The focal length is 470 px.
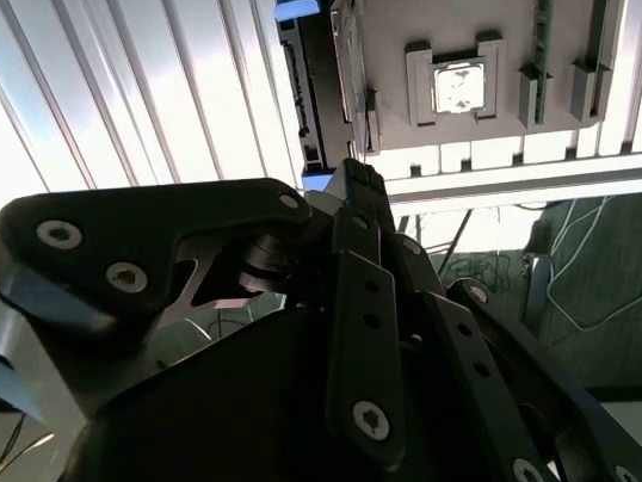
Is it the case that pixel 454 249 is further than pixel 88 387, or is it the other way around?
pixel 454 249

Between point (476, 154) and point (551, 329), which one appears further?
point (551, 329)

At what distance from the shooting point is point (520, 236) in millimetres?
1399

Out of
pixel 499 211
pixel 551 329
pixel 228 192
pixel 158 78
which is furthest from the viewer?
pixel 551 329

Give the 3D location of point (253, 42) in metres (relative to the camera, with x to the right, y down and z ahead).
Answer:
(-0.048, -0.143, 0.333)

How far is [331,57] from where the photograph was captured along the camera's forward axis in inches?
7.27

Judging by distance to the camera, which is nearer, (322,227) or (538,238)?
(322,227)

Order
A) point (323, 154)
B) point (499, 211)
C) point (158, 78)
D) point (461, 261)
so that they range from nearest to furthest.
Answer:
1. point (323, 154)
2. point (158, 78)
3. point (499, 211)
4. point (461, 261)

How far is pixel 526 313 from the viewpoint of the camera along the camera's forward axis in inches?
61.46

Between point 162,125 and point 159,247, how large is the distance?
325 mm

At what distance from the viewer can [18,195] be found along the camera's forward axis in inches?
16.75

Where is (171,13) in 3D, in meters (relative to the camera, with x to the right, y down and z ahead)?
(-0.106, -0.160, 0.326)

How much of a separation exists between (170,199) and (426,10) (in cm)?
27.4

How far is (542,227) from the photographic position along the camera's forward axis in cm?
137.5

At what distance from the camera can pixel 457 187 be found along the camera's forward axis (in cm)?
39.0

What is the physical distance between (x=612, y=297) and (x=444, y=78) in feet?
4.869

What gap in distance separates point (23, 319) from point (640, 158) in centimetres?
41.8

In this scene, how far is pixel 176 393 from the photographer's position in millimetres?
66

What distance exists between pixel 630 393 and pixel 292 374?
209.8 centimetres

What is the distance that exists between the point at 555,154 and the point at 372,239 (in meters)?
0.305

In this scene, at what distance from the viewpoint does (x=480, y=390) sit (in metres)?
0.078

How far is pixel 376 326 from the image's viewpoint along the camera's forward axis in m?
0.086

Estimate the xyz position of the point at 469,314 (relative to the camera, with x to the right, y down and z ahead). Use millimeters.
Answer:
(31, 15, 99)
